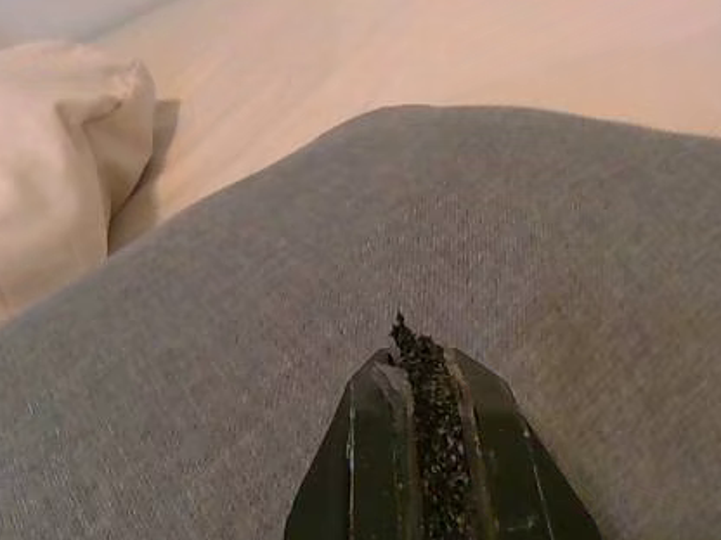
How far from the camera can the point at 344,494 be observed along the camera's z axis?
0.250ft

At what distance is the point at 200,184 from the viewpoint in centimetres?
49.2

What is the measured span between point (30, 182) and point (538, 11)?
332mm

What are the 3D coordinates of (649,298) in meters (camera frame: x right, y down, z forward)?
(0.063, 0.006, 0.155)

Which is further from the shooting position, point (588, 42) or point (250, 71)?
point (250, 71)

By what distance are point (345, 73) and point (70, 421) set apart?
1.276 ft

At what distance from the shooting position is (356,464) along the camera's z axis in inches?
3.14

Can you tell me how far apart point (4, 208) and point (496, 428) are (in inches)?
16.20

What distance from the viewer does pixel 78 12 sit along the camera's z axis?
87.4 cm

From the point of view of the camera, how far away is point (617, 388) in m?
0.14

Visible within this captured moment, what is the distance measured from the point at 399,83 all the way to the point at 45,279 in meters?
0.25

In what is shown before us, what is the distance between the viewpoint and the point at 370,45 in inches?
20.20

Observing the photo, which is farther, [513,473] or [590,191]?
[590,191]

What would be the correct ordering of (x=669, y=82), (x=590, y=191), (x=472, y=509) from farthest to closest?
(x=669, y=82)
(x=590, y=191)
(x=472, y=509)

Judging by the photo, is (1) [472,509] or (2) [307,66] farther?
(2) [307,66]

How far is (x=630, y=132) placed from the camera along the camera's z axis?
215 mm

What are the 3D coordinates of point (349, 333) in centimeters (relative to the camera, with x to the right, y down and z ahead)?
(-0.3, 1.4, 15.6)

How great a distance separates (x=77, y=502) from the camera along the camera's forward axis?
0.460 ft

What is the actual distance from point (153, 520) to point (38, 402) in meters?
0.06

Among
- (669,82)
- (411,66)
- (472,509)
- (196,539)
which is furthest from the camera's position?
(411,66)

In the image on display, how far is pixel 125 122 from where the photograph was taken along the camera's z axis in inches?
21.66

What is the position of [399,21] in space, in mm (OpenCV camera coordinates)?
(28, -180, 514)
